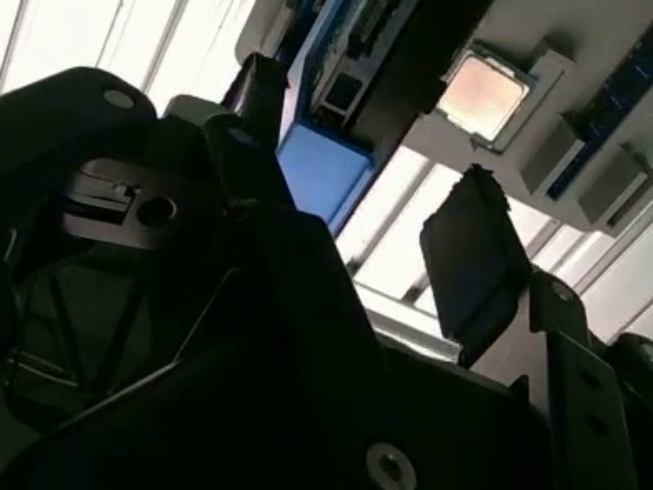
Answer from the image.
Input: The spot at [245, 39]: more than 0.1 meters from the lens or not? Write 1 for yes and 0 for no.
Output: 1
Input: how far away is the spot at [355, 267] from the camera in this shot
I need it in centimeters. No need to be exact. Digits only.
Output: 38
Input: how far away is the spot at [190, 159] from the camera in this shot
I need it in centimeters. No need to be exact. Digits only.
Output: 11
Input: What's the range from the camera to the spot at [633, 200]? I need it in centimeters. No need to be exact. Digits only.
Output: 31
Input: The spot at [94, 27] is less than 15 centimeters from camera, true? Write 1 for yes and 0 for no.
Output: 0
